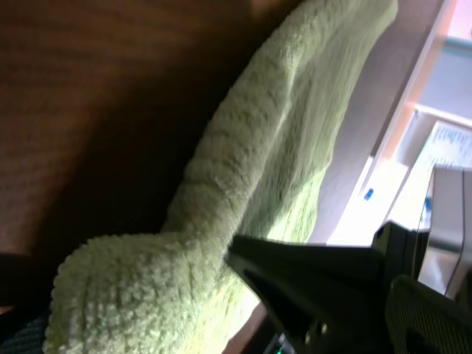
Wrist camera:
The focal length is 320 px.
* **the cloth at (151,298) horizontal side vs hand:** left
